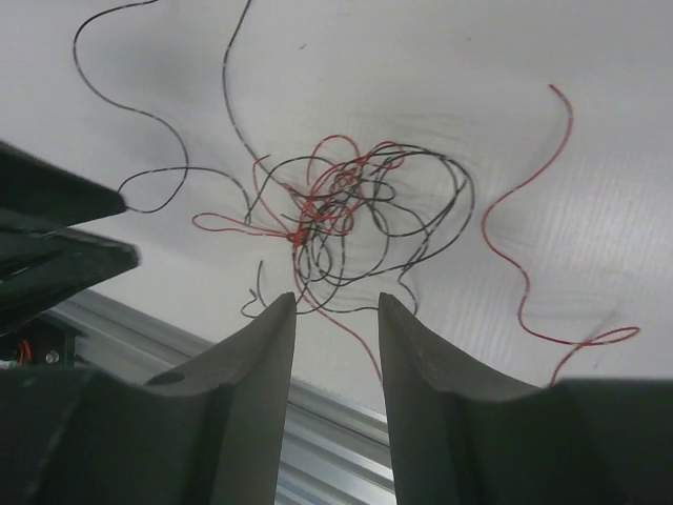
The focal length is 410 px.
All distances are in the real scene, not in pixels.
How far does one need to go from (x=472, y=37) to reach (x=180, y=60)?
0.233 metres

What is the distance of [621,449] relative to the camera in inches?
1.16

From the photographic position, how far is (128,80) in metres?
0.360

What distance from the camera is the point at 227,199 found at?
0.339m

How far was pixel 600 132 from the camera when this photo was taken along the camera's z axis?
241 mm

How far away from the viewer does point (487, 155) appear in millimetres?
264

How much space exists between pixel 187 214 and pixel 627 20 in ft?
1.095

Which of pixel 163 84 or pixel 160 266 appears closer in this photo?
pixel 163 84

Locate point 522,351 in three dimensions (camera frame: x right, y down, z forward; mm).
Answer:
(120, 65, 272)

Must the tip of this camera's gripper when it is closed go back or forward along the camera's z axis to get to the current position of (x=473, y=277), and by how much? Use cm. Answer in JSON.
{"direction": "forward", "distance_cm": 12.7}

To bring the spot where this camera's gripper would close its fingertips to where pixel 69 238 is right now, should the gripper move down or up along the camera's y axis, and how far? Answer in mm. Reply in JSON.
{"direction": "up", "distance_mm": 25}

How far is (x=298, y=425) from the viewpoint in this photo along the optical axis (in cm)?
34.1

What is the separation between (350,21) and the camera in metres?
0.285

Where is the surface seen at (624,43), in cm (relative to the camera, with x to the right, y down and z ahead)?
(16.0, -11.9, 23.3)

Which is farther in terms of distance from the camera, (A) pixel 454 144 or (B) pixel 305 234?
(B) pixel 305 234

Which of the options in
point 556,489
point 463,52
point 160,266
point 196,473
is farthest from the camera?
point 160,266

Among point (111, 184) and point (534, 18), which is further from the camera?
point (111, 184)

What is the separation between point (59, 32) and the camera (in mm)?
383

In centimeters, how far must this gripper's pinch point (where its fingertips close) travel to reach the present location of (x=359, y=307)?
16.2

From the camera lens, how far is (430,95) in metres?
0.272

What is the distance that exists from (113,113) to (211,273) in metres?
0.175

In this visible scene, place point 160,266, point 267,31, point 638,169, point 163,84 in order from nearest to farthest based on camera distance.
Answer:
point 638,169 < point 267,31 < point 163,84 < point 160,266

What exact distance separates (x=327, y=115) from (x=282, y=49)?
0.062 metres

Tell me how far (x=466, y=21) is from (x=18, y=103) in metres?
0.440

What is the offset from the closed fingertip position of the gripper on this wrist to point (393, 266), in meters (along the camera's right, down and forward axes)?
(0.039, -0.009, 0.146)

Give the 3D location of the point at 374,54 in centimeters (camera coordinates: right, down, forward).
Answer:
(2.3, -13.8, 28.2)

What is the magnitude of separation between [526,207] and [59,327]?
45.5cm
